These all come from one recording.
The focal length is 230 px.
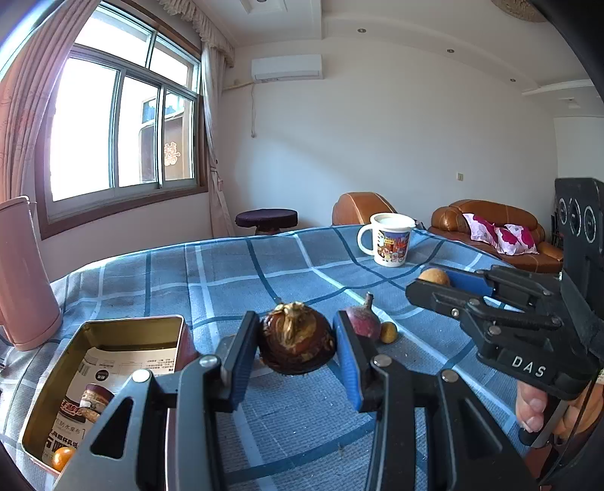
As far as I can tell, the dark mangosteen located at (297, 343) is 10.0 cm from the camera.
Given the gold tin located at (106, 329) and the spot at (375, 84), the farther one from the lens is the spot at (375, 84).
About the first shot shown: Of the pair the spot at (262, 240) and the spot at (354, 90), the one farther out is the spot at (354, 90).
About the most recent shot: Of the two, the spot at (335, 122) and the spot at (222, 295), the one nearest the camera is the spot at (222, 295).
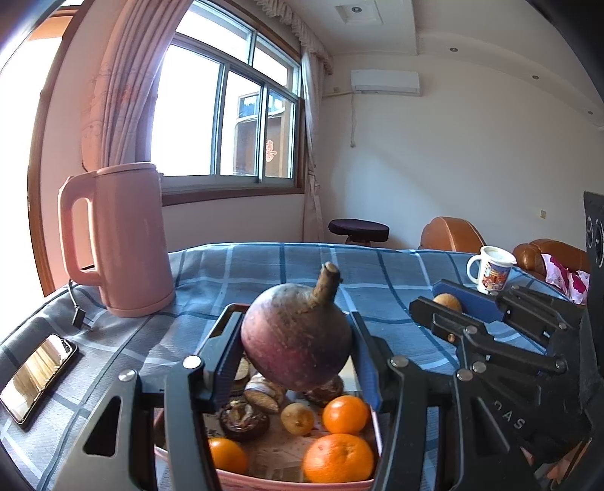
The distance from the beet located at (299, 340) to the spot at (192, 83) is 157.1 cm.
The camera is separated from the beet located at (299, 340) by 8.2 cm.
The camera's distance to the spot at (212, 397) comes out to 6.4 cm.
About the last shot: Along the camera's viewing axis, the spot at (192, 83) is 100.6 cm out.
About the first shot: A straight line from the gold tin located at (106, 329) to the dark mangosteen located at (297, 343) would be 25.1 cm long.
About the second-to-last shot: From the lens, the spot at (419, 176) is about 224.7 cm away.
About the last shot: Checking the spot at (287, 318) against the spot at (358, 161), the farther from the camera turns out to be the spot at (358, 161).
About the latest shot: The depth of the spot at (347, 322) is 10.0 cm.
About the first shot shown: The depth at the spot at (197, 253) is 41.0 cm.
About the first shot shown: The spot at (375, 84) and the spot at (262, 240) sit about 260.4 cm from each other.
